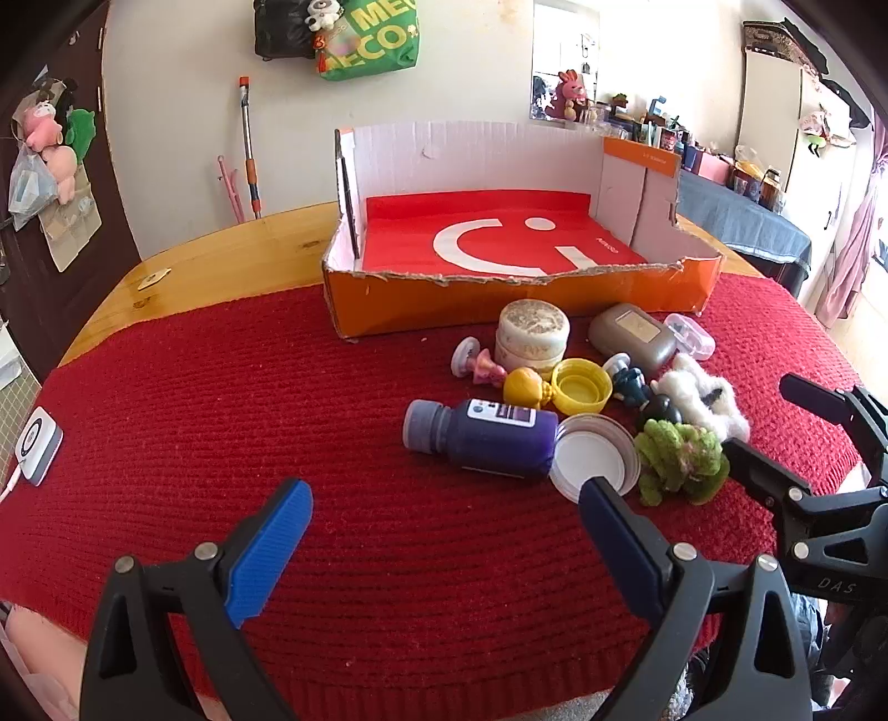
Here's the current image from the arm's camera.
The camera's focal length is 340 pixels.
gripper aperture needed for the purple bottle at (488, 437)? roughly 26 millimeters
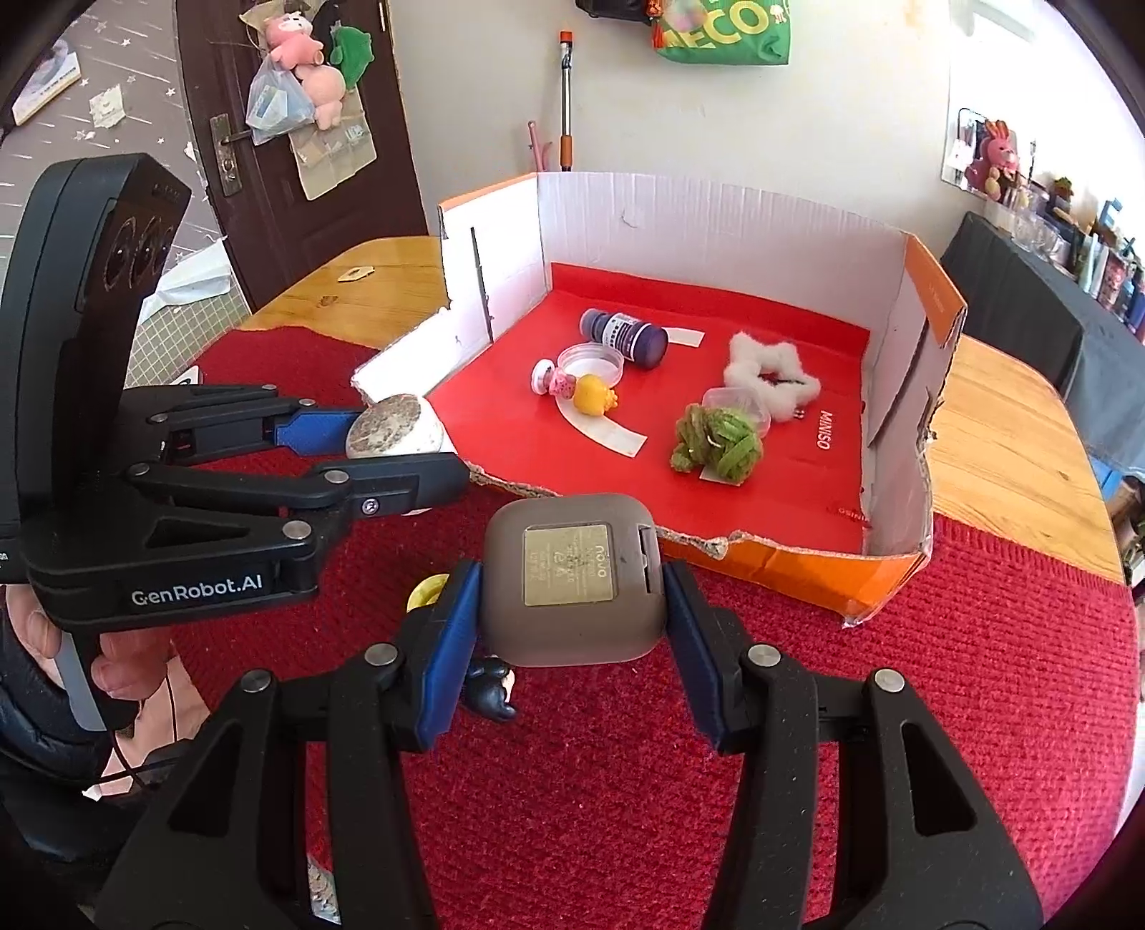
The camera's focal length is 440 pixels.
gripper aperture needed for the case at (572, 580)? roughly 46 millimeters
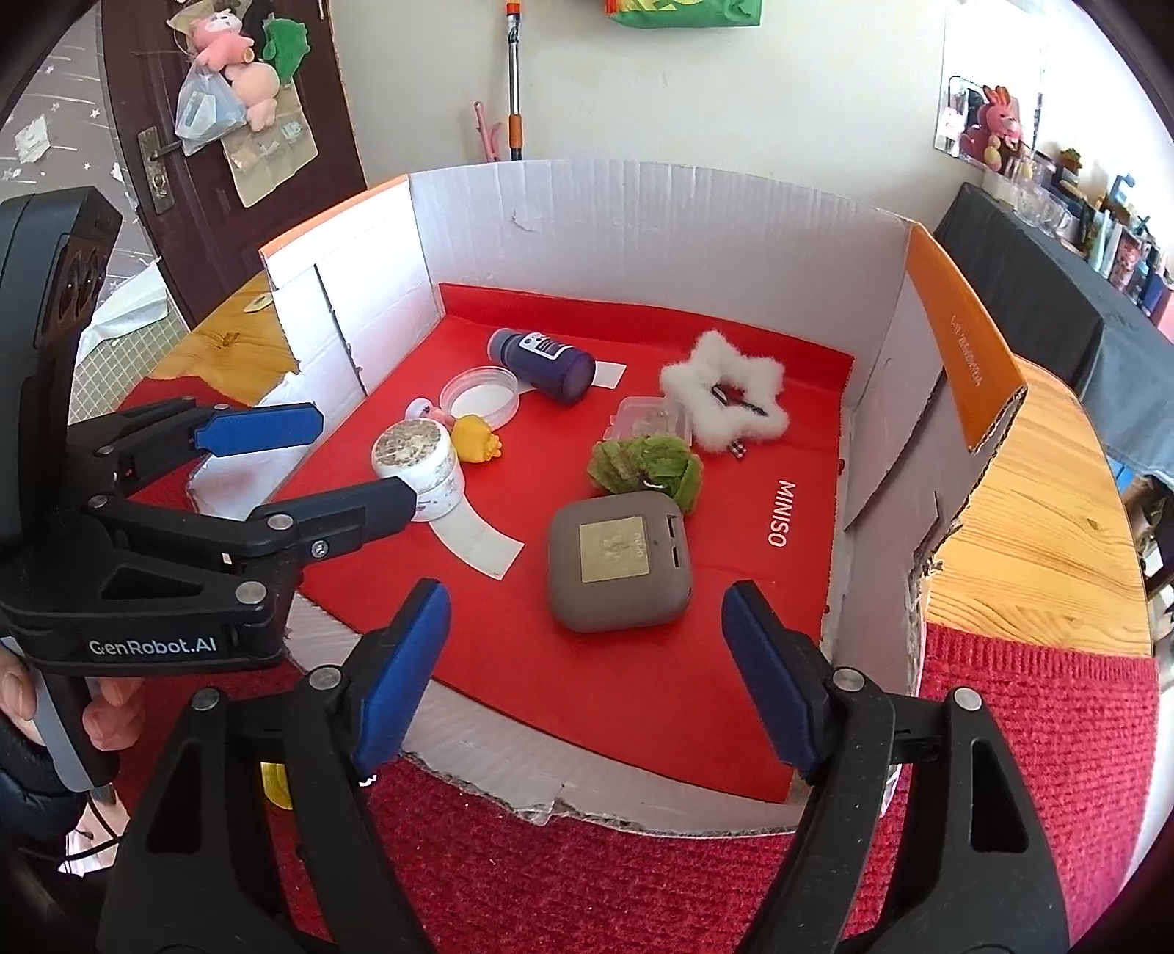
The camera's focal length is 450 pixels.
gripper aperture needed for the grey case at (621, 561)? roughly 47 millimeters
